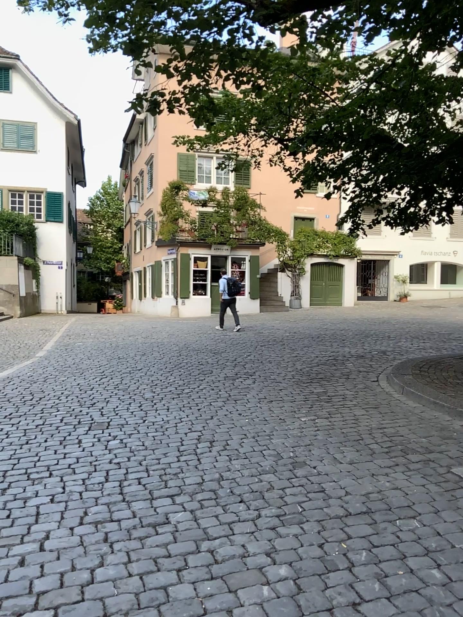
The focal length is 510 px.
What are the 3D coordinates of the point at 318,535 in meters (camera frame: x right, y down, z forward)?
(0.47, 1.25, 2.81)

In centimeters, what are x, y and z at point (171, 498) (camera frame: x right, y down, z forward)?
(-39, 124, 330)

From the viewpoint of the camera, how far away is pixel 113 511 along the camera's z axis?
3135 millimetres

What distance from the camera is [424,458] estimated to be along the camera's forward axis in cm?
395

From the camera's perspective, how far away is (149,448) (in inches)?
167

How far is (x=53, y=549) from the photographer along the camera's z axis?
106 inches

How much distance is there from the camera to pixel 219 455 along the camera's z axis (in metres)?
4.07

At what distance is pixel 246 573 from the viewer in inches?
96.8

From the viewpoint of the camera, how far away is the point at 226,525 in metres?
2.93

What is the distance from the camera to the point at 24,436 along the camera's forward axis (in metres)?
4.53

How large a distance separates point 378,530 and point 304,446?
1.41m

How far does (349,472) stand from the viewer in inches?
145

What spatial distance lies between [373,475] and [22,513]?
7.71 feet

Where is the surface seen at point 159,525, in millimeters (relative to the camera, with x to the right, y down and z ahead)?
(-422, 1260, 2947)
